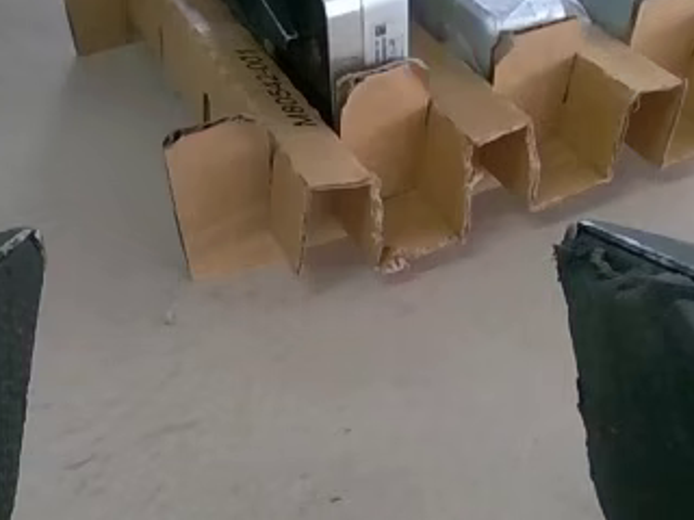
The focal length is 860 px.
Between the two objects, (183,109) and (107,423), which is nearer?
(107,423)

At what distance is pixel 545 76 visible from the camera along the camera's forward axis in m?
0.249

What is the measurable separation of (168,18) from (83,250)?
89 millimetres

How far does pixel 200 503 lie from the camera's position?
183 mm

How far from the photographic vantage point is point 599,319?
3.77 inches

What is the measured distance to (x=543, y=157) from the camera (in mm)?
258

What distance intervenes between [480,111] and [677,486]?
166 millimetres

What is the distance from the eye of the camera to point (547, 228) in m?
0.247

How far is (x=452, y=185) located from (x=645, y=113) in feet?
0.218

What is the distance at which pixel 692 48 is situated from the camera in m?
0.266

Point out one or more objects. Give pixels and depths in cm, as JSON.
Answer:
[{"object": "cardboard divider", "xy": [243, 209], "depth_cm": 22.9}]

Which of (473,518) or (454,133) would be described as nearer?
(473,518)

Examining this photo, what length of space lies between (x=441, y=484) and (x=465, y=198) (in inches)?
3.10

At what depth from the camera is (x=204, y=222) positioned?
22.5 cm

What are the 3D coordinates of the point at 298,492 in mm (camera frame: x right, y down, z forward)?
(-11, 49, 186)

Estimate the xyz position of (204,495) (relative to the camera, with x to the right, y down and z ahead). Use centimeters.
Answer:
(-3.1, 5.0, 18.5)

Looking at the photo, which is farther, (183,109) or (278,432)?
(183,109)

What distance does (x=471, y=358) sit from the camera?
0.212 metres
